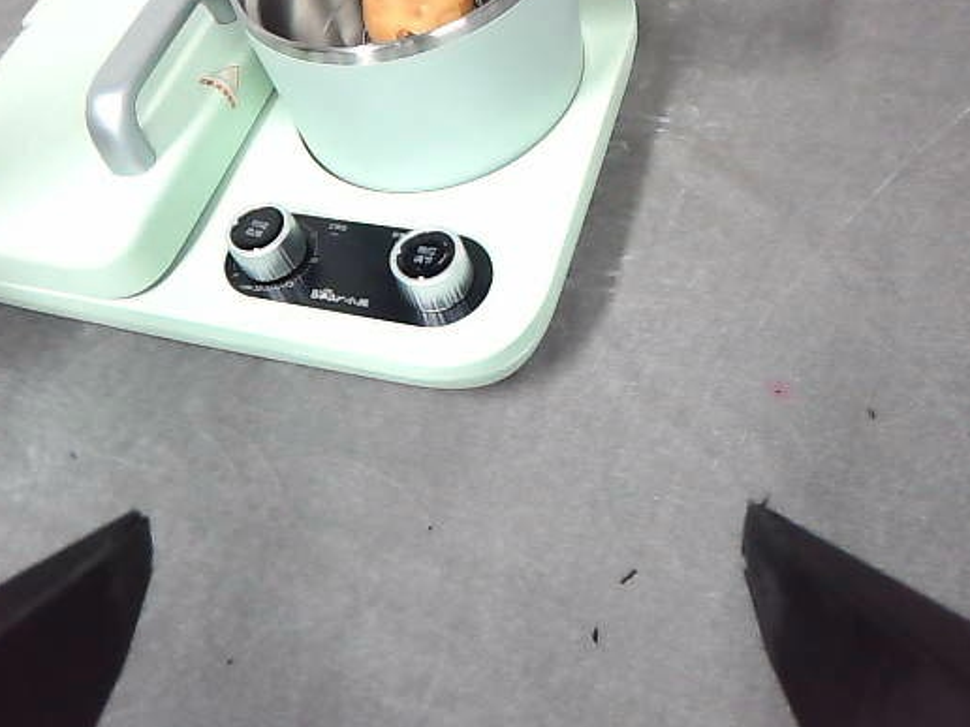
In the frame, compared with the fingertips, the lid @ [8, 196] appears higher.
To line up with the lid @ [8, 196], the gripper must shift left.
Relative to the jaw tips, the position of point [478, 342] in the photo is higher.
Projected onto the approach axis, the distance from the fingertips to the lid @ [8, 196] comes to 31.8 cm.
